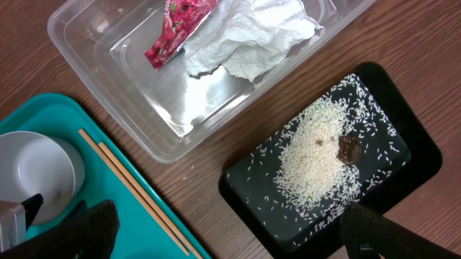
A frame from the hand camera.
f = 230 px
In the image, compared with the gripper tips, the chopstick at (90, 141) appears higher.
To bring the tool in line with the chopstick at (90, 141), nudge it left.
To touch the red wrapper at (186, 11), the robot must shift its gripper 2.1 inches left, 3.3 inches up and 9.8 inches forward.
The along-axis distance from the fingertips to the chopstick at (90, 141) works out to 8.5 inches.
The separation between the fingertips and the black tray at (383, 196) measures 13.9 inches.
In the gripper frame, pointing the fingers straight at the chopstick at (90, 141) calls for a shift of 7.7 inches left and 3.2 inches down.
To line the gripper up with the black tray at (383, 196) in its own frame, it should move 9.2 inches right and 6.6 inches down.
